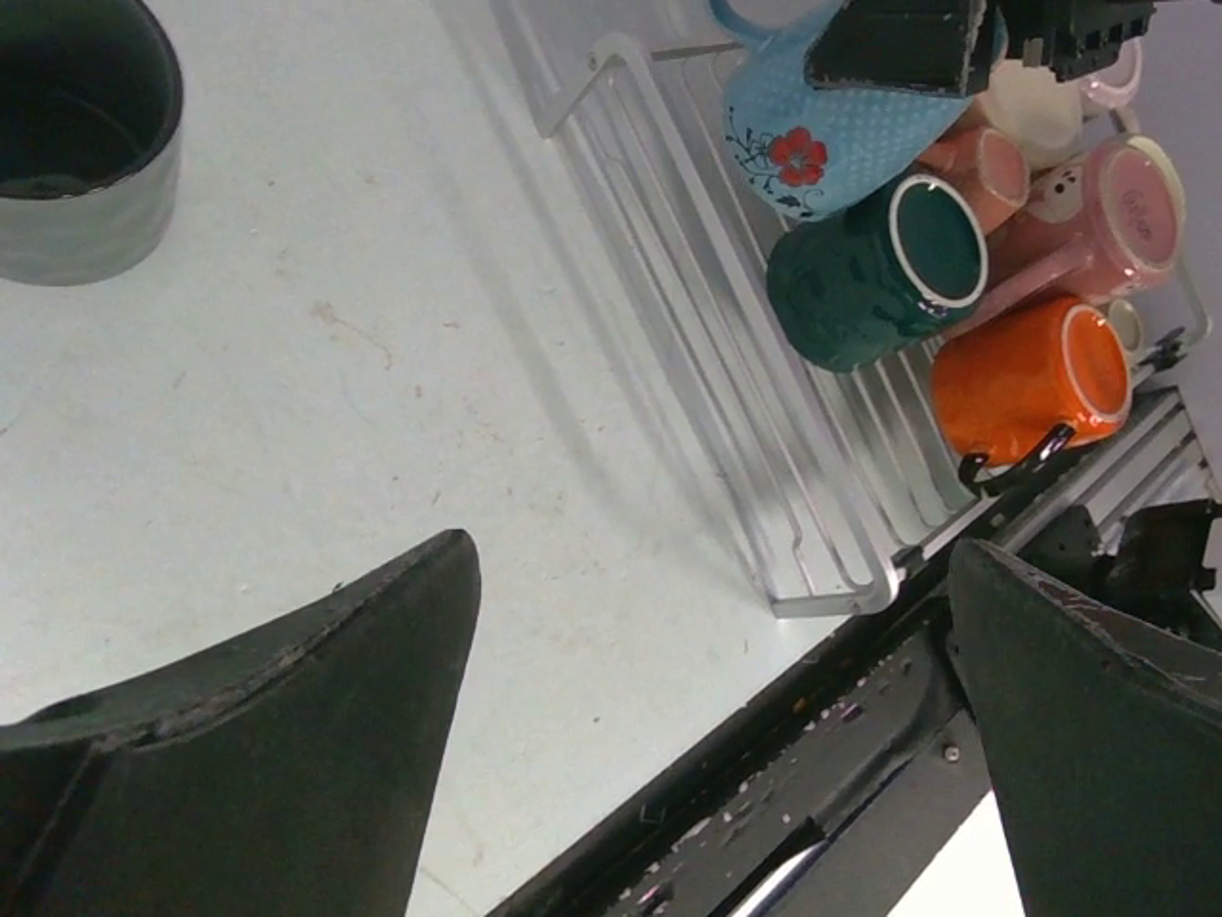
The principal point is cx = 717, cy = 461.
(1) I need the 3D location of the pink mug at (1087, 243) in the camera's coordinate frame (x right, y down, z forward). What is it in cm?
Solution: [20.1, -11.9, 44.6]
